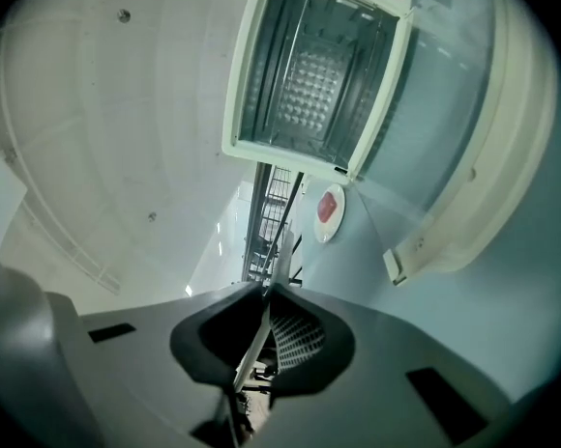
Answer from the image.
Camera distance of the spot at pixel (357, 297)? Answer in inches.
7.8in
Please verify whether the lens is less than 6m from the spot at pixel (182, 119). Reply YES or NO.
YES
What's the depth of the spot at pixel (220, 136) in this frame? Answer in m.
3.986m
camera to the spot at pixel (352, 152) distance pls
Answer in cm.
24.3cm
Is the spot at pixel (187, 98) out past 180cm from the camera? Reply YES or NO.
YES
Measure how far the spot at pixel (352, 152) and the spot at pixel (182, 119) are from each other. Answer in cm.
398.3cm
